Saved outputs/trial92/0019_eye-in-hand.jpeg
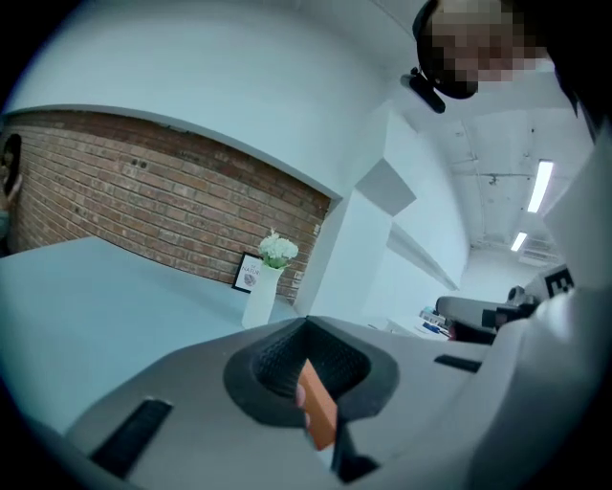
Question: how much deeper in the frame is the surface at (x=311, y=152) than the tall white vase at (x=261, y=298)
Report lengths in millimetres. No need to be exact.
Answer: 215 millimetres

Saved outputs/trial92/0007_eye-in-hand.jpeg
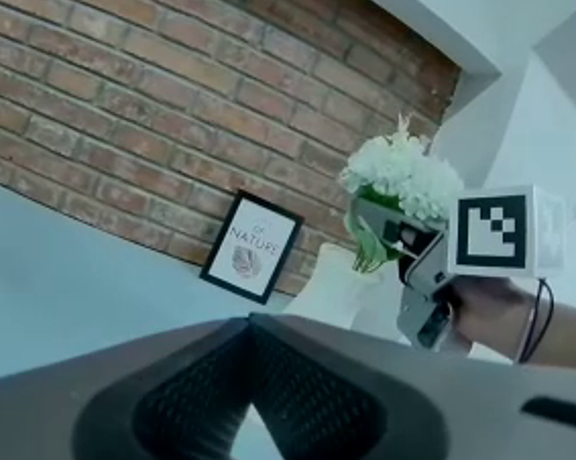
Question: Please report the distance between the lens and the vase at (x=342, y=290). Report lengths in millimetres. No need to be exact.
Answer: 352 millimetres

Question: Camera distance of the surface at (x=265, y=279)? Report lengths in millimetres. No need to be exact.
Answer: 660 millimetres

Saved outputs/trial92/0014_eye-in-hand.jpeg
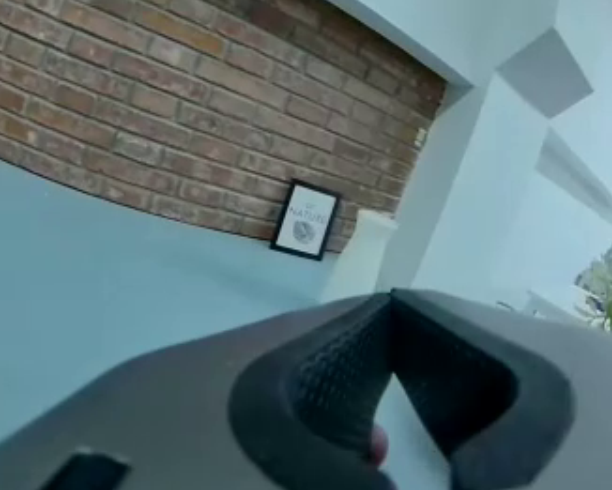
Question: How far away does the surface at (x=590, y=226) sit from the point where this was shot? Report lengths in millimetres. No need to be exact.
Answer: 1694 millimetres

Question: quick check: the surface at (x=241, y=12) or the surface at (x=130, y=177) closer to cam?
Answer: the surface at (x=241, y=12)

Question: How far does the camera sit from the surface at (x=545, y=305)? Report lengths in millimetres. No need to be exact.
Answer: 1051 millimetres

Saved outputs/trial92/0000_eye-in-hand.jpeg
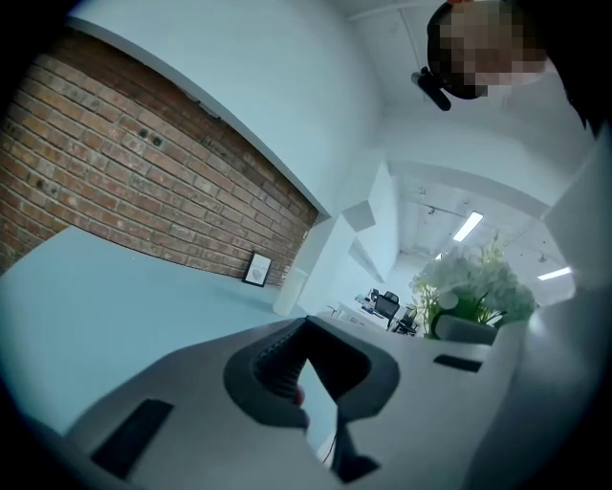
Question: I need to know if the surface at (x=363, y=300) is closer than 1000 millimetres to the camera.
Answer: no

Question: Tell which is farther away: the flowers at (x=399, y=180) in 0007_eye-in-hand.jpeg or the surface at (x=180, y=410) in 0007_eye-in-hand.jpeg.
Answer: the flowers at (x=399, y=180) in 0007_eye-in-hand.jpeg

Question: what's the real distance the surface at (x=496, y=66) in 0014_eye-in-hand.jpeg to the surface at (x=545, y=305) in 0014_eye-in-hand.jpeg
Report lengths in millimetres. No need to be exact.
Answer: 1100 millimetres

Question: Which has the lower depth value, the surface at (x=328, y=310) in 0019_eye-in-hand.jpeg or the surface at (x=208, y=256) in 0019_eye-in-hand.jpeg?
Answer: the surface at (x=208, y=256) in 0019_eye-in-hand.jpeg

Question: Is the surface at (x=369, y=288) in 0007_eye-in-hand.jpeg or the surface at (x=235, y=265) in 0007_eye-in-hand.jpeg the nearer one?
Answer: the surface at (x=369, y=288) in 0007_eye-in-hand.jpeg

